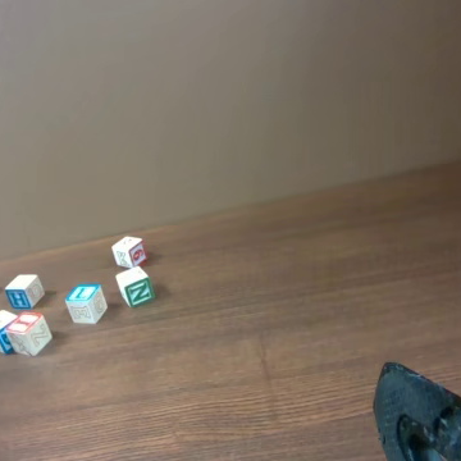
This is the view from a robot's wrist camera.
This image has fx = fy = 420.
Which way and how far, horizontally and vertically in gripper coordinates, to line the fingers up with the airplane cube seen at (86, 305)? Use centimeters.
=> left by 9.5, down by 18.2
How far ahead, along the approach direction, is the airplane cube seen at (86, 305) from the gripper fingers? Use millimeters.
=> 291
